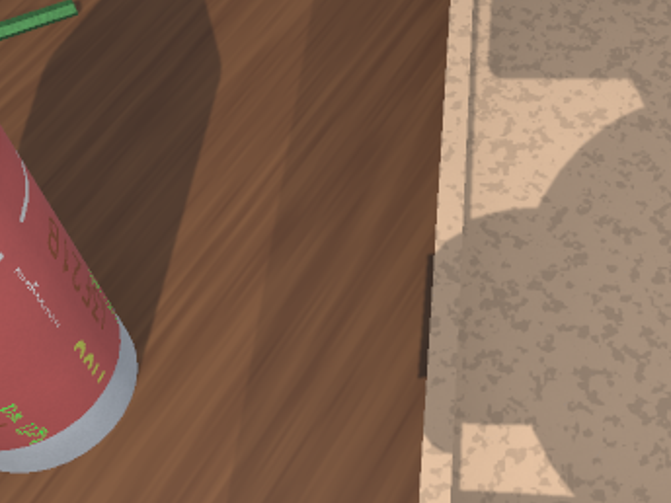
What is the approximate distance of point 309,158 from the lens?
0.269m

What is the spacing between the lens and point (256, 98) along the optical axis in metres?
0.284

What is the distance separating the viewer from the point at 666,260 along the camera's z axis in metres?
0.235

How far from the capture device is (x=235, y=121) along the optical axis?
0.279 meters

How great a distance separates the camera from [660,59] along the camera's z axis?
27.6 cm

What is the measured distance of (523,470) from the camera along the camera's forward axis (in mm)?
207
